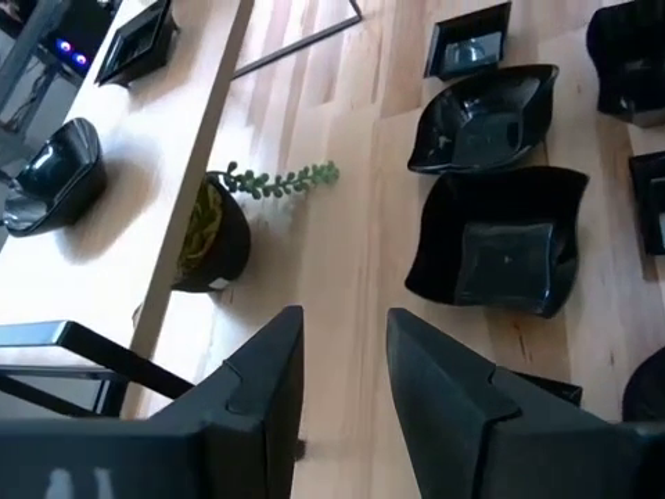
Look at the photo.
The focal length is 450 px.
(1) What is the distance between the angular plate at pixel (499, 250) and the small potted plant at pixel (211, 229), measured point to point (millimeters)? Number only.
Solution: 214
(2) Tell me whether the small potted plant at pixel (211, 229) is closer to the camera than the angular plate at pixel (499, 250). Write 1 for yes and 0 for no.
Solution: 0
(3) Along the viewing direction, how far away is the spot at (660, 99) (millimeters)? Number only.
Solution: 278
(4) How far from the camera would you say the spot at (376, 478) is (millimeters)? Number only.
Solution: 267
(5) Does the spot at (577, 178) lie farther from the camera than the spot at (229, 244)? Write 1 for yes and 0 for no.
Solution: 0
